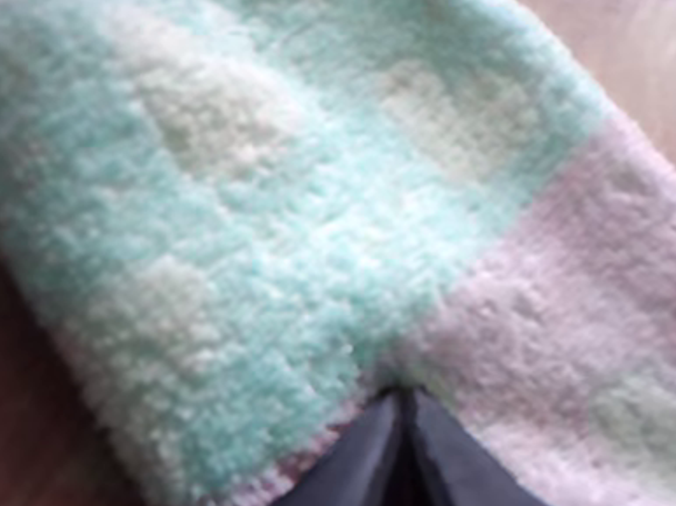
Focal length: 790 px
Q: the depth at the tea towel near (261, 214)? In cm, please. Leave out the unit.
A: 12.9
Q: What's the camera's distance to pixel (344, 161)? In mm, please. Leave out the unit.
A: 140
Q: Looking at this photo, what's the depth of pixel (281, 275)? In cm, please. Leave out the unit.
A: 12.5
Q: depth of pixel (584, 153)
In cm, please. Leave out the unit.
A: 15.1
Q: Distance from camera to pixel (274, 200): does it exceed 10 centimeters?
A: Yes
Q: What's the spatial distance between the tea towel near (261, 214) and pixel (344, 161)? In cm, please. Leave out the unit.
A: 2.0
